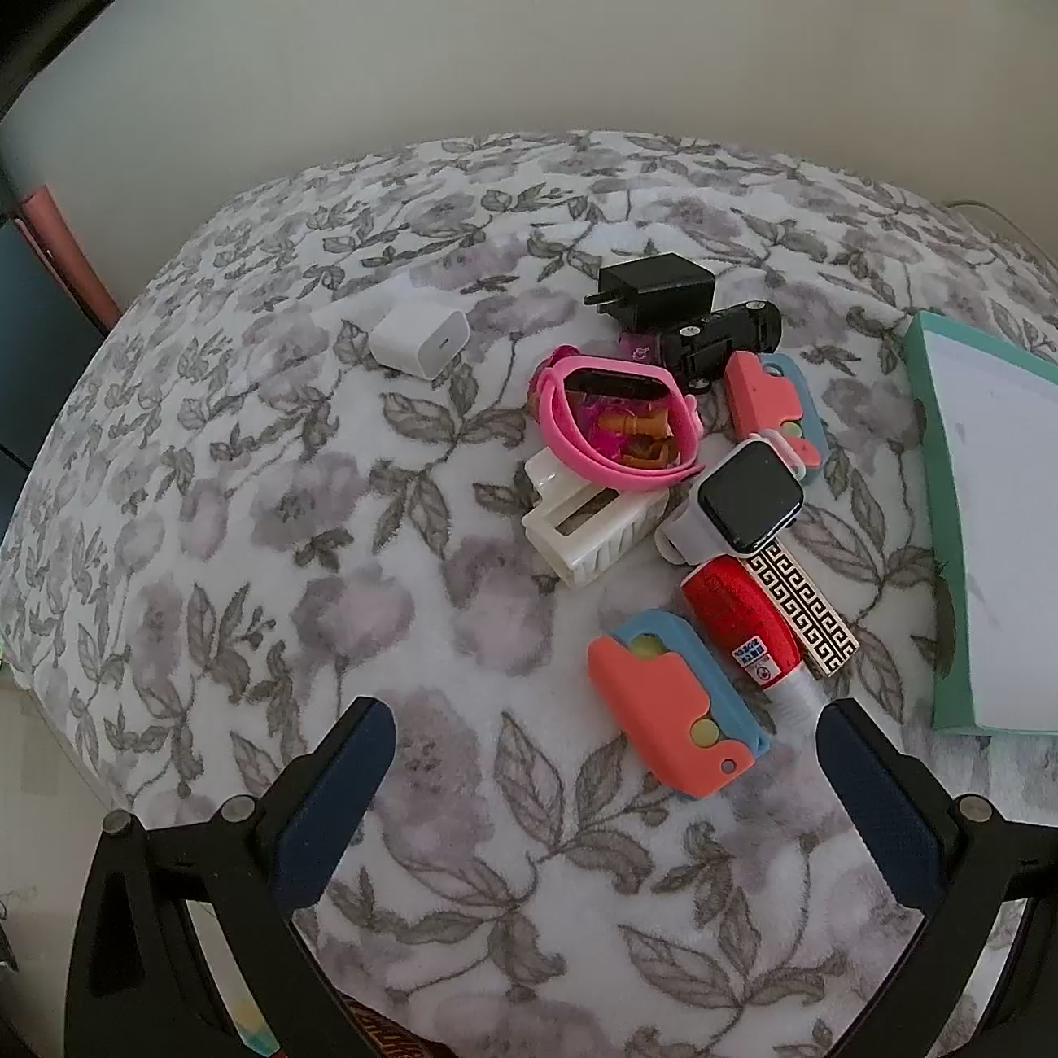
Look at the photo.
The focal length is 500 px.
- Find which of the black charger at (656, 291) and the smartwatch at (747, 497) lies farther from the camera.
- I'd go with the black charger.
